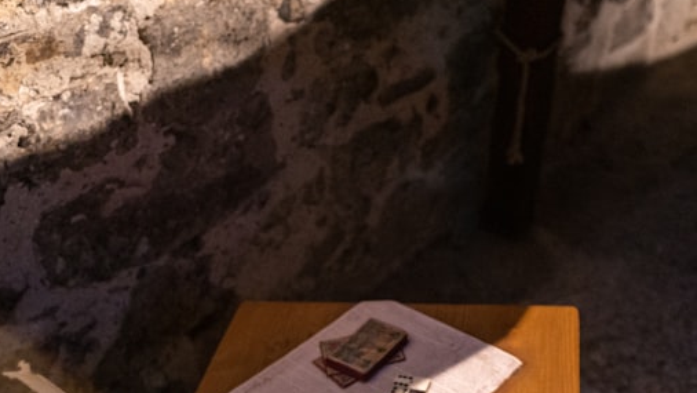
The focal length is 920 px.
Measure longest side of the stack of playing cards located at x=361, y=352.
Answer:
3.7 in.
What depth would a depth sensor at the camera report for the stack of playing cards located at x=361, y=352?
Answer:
36.8 in.
